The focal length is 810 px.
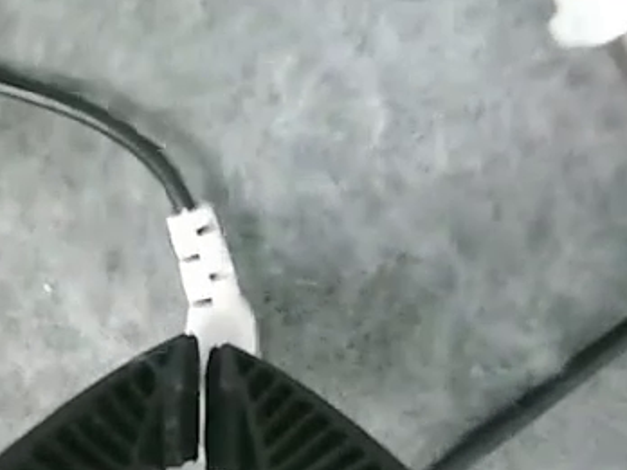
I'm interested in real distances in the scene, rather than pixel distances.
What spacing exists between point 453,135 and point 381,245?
0.070 feet

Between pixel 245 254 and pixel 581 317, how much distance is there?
0.059 meters

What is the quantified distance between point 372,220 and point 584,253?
0.037 metres

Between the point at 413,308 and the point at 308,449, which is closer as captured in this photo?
the point at 308,449

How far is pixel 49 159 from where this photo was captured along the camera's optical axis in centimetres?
12.7

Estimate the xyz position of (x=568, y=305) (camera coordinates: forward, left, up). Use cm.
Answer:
(14.2, -4.4, -1.2)

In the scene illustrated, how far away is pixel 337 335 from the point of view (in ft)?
0.462

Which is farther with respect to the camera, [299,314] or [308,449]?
[299,314]

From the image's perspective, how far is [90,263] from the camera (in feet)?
0.436

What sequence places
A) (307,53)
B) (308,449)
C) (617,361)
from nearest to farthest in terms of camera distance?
(308,449), (307,53), (617,361)

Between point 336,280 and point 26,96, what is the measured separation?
58 mm

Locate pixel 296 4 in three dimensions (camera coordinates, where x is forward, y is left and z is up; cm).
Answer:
(12.3, 0.3, 3.5)

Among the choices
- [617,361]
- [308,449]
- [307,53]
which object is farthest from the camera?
[617,361]

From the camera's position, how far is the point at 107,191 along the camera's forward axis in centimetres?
12.9

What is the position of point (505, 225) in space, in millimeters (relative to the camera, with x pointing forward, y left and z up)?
(137, -32, 1)

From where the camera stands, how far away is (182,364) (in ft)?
0.382

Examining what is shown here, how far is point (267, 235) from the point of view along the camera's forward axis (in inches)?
5.27

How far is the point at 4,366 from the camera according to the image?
138mm

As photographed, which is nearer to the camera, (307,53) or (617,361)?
(307,53)

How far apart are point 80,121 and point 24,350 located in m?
0.041

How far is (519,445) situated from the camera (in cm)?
15.1

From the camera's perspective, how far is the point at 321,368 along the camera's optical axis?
0.143 m
